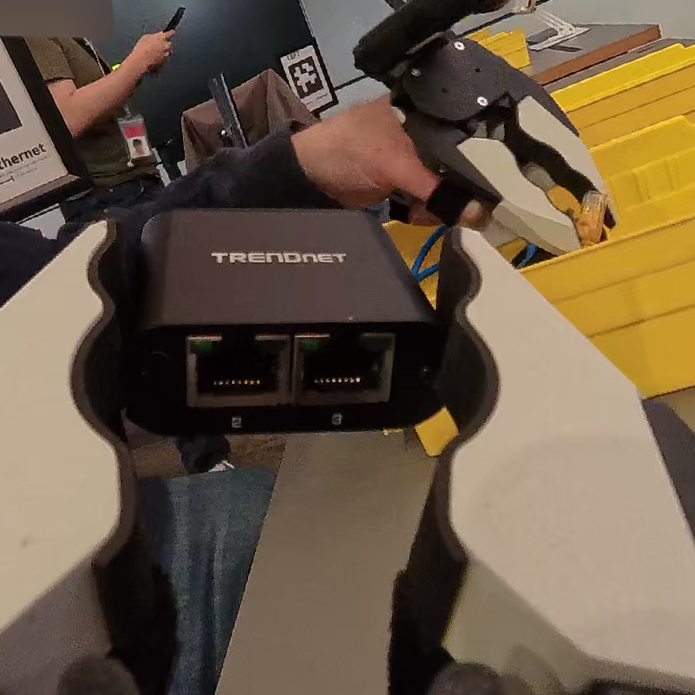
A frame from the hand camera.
The depth of the spot at [544, 207] is forty-one centimetres.
The image puts the spot at [96, 310] at a depth of ten centimetres.
The distance between the camera and the spot at [154, 459] comes out to one hundred eight centimetres.
In this image, the spot at [610, 99] is behind the spot at [278, 181] by roughly thirty-two centimetres.
